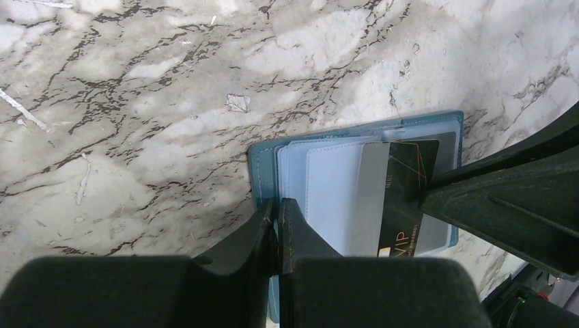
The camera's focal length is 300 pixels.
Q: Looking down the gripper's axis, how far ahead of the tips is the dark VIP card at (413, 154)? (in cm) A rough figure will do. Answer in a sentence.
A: Projected onto the approach axis, the distance from the fingertips to the dark VIP card at (413, 154) comes to 4 cm.
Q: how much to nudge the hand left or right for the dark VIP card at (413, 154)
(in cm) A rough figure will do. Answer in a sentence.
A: Measured left/right from the fingertips, the dark VIP card at (413, 154) sits 8 cm to the right.
